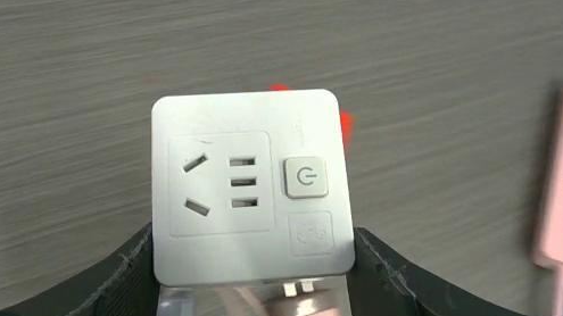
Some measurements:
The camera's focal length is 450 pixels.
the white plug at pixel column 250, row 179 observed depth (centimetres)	13.2
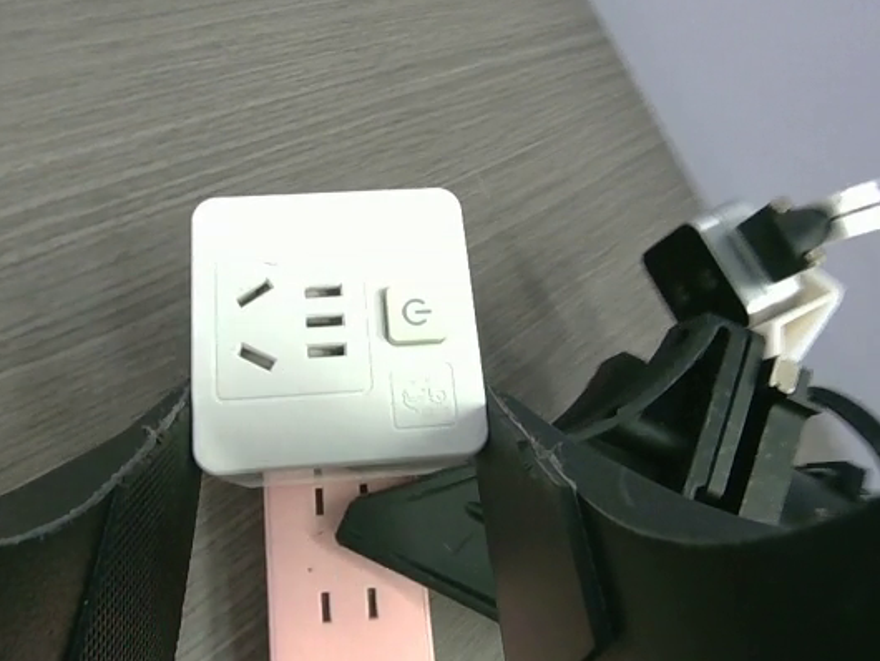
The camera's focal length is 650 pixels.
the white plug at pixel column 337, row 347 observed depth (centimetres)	13.2
